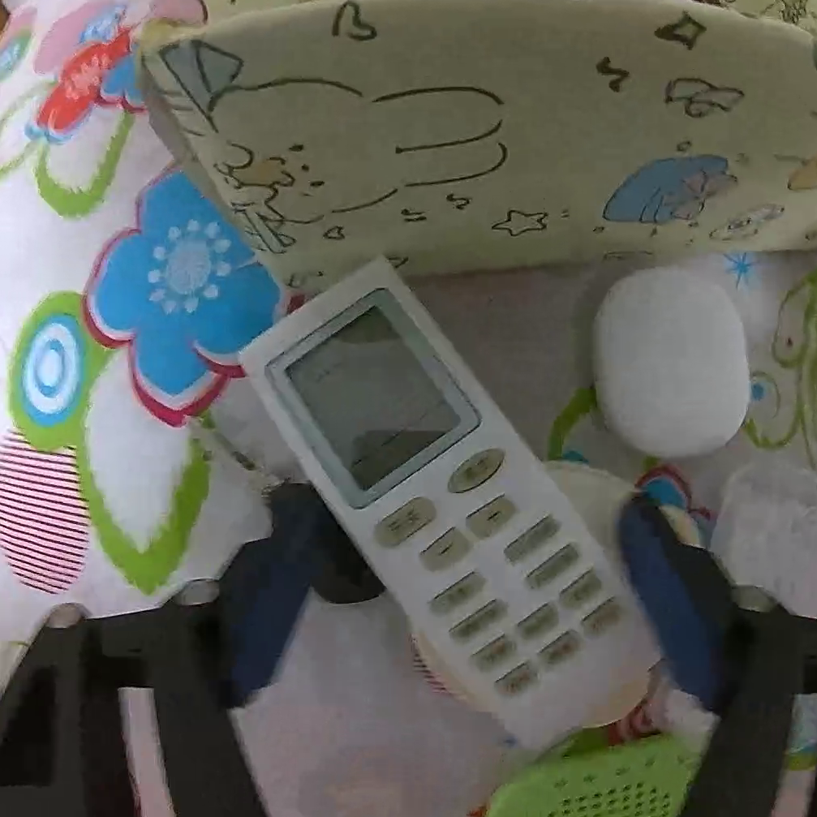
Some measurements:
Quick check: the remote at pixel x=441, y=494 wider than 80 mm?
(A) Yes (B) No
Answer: B
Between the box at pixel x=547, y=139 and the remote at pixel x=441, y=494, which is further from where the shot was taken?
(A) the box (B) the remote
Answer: B
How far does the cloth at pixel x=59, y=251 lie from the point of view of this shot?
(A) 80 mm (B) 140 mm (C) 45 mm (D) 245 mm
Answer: B
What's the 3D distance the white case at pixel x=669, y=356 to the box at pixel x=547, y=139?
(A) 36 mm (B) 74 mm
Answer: B
